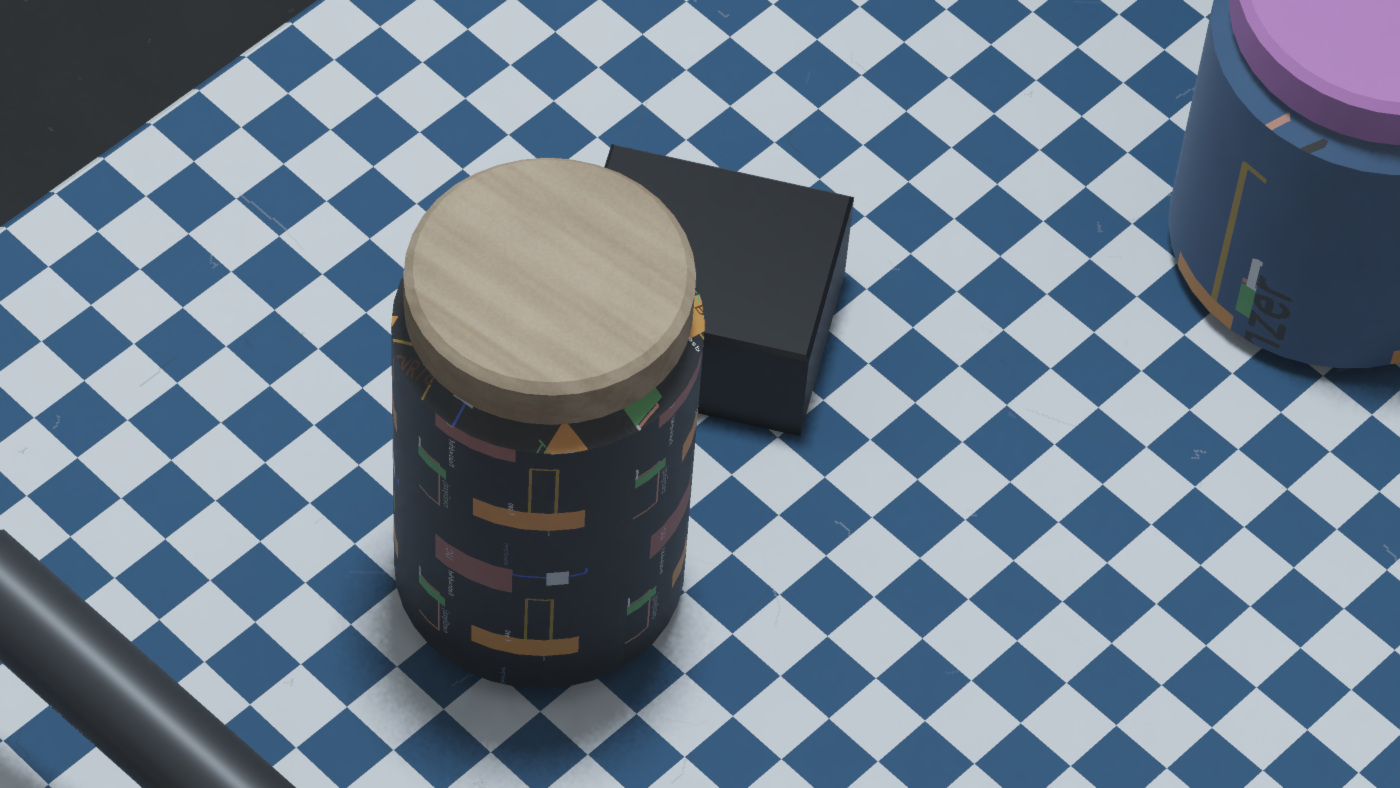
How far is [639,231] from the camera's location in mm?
1019

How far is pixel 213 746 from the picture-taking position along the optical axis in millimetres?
1012

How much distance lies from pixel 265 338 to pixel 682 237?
16.6cm

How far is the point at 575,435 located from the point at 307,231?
7.07 inches

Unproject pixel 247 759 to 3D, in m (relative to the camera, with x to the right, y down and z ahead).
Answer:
(-0.097, 0.078, 1.014)

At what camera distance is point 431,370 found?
1010 mm

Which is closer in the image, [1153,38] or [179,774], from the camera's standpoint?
[179,774]

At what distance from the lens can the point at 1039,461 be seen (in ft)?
3.737

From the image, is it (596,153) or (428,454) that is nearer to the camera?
(428,454)

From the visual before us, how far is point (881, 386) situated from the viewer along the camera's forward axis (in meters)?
1.149

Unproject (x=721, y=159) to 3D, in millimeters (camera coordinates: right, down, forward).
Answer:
(5, -59, 1186)

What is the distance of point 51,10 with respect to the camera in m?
2.281

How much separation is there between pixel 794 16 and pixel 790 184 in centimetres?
8.6

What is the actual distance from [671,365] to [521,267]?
3.8 centimetres

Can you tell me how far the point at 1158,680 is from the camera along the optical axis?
43.54 inches

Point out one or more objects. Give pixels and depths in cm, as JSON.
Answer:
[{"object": "jar", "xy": [544, 421], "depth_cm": 100.4}]

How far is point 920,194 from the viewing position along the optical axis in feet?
3.880
